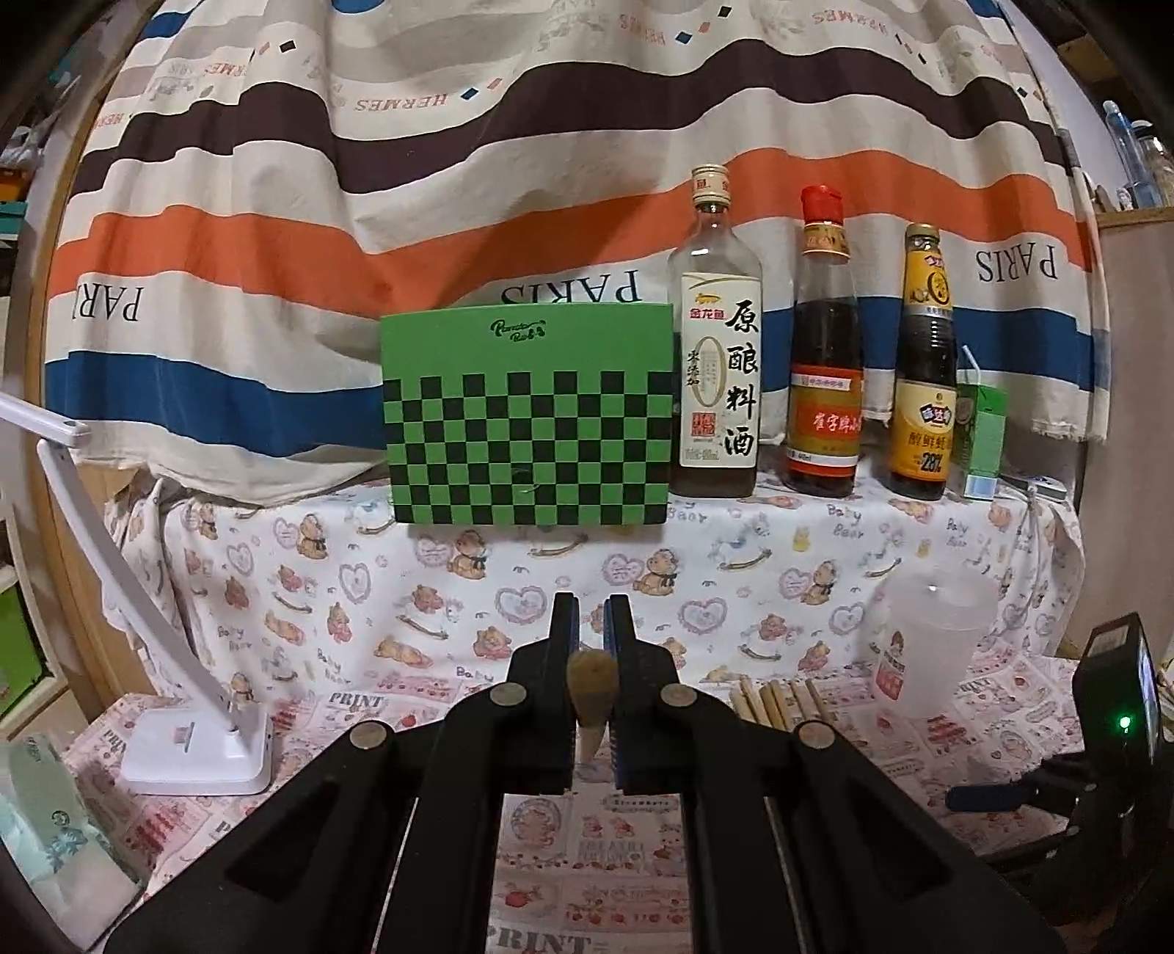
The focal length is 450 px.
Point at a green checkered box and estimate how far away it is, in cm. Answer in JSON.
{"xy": [515, 412], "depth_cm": 25.3}
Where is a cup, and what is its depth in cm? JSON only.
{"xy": [943, 610], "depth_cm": 22.3}
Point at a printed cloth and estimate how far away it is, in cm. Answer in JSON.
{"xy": [291, 173], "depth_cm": 22.2}
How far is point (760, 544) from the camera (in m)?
0.301
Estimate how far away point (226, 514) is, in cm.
29.9
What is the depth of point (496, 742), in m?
0.062
